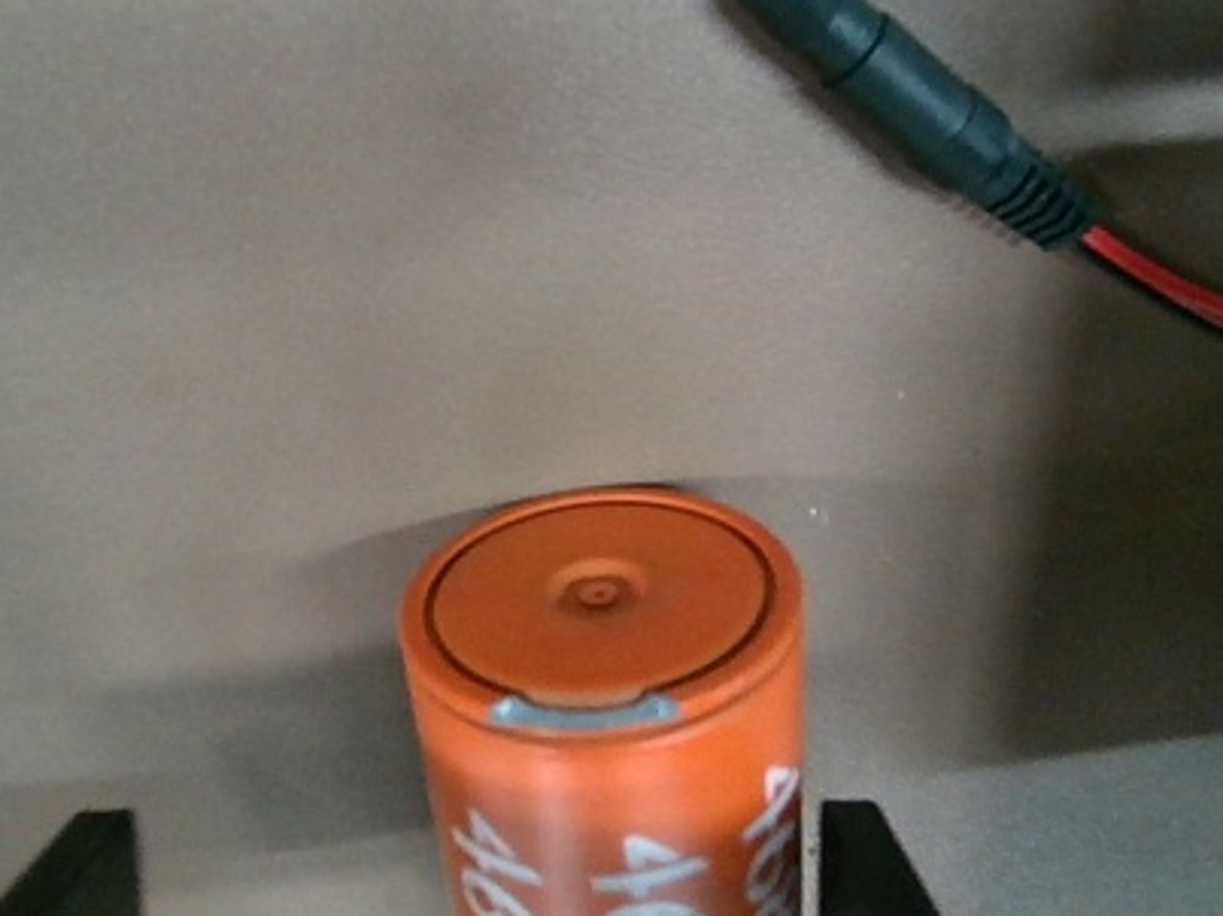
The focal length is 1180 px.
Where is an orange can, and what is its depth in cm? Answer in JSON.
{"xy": [599, 641], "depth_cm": 12.6}
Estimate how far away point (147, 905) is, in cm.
16.9
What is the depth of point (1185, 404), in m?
0.159
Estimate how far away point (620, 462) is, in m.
0.152
